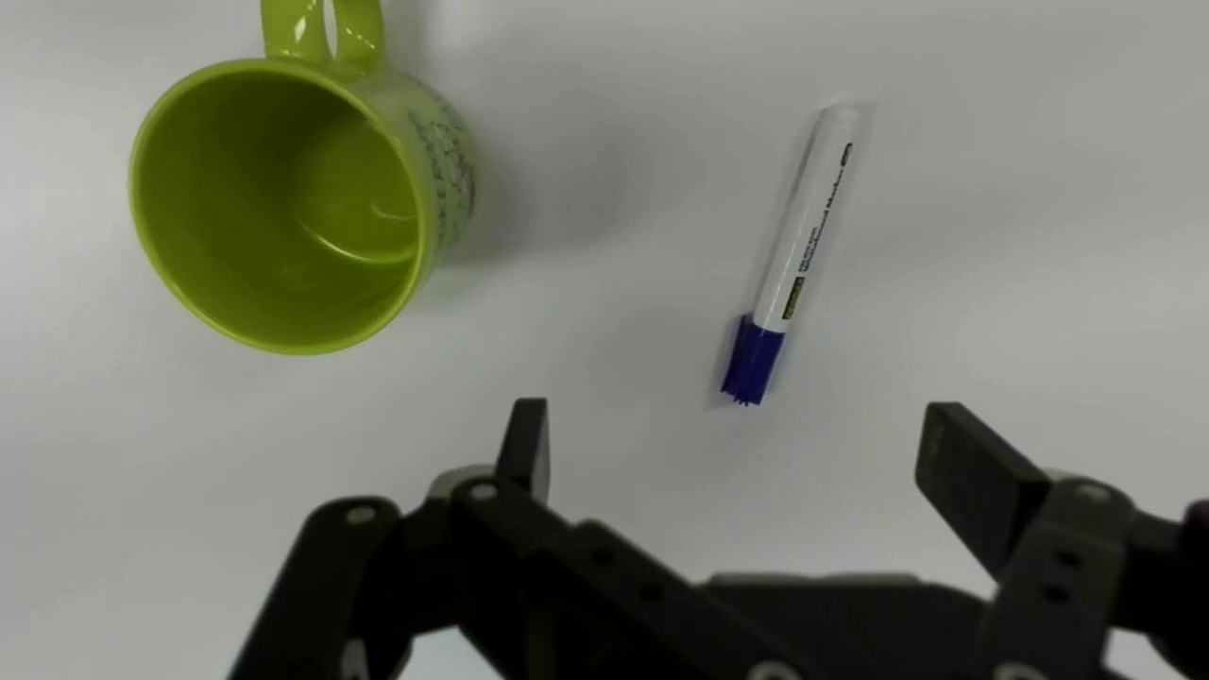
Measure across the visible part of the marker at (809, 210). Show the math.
Real size ~ 13.2 cm
Edge pixels: (739, 402), (848, 105)
Apparent size = sqrt((848 - 739)**2 + (402 - 105)**2) = 316 px
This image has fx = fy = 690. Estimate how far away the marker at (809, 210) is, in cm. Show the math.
Distance from the camera = focal length * real size / apparent size = 690 * 13.2 / 316 = 28.8 cm
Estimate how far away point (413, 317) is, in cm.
31.4
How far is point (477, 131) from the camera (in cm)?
28.3
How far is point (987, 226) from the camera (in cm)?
29.9
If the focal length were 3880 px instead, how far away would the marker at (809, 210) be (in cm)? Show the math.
Distance from the camera = focal length * real size / apparent size = 3880 * 13.2 / 316 = 162.1 cm
